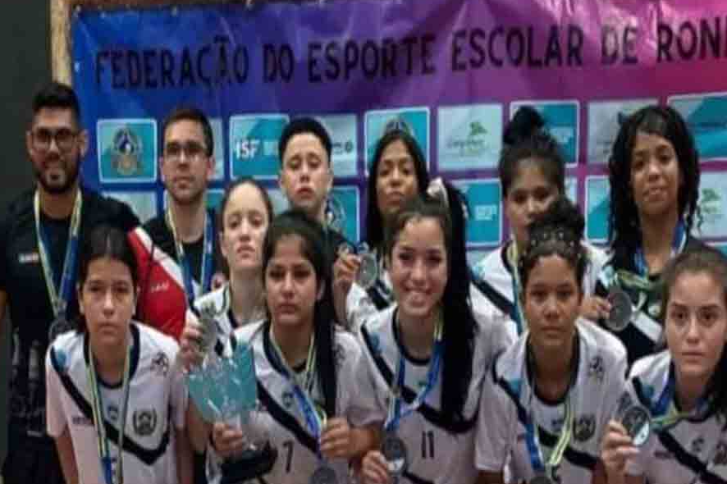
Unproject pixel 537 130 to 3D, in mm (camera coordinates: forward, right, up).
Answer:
(5288, 626, 399)

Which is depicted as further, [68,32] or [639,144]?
[68,32]

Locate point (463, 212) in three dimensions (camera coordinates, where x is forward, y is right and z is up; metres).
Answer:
(4.89, 0.33, 0.10)

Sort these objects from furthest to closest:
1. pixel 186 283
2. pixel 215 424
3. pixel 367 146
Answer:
pixel 367 146 → pixel 186 283 → pixel 215 424

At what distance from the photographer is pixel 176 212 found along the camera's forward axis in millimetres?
5043

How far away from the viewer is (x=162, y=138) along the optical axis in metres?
5.95

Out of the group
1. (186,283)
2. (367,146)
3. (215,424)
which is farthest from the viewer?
(367,146)

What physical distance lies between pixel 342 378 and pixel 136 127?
2.44m

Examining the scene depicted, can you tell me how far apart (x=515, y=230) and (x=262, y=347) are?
35.9 inches

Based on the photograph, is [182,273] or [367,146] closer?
[182,273]

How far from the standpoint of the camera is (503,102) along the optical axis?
5.80 m

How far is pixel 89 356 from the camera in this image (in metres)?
4.40

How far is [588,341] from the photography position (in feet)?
13.6

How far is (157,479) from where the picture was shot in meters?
4.37

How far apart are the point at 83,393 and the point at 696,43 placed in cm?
265

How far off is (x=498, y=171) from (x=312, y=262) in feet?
4.34

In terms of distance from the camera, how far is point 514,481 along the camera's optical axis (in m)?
4.17

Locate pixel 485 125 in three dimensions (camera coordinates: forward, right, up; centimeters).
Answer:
(586, 48, 47)

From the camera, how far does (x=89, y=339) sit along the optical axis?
4.42 m

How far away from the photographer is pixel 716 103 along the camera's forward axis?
5491mm

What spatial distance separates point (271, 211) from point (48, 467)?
124cm

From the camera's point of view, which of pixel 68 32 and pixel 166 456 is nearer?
pixel 166 456

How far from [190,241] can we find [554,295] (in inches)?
57.6
